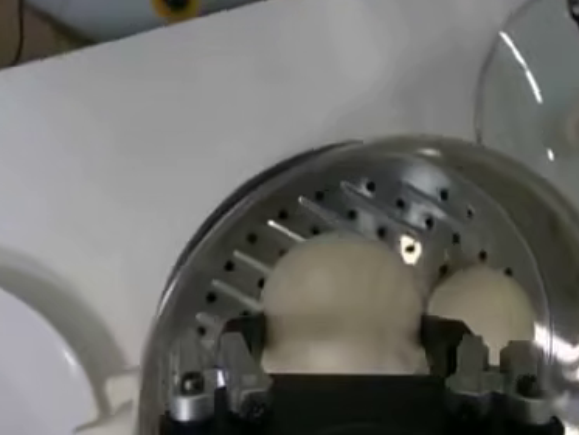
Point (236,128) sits 18.4 in from the camera.
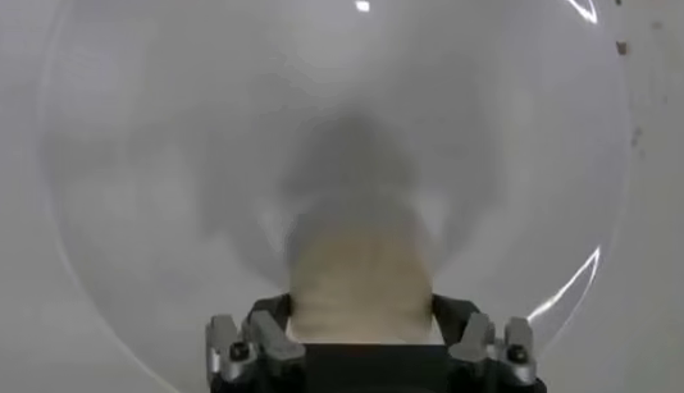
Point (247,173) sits 9.1 in from the camera.
